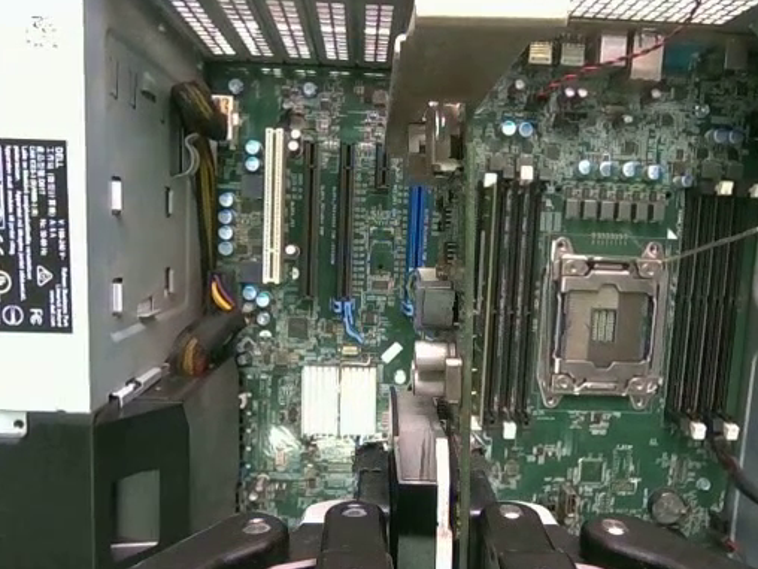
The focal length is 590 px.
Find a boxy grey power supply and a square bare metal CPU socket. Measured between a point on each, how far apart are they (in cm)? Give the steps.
Boxy grey power supply: pixel (15, 172), depth ≈ 19.2 cm
Square bare metal CPU socket: pixel (605, 323), depth ≈ 35.1 cm
Difference across the image ≈ 26.0 cm
Depth difference = 35.1 − 19.2 = 15.9 cm
Distance = √(difference across the image² + depth difference²) = √(26.0² + 15.9²) = 30.5 cm
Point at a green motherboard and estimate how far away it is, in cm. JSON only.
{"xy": [612, 471], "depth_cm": 36.5}
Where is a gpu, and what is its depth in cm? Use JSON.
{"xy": [417, 477], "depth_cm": 12.0}
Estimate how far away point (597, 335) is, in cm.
35.2
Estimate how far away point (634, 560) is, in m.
0.094
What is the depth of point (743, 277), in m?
0.354
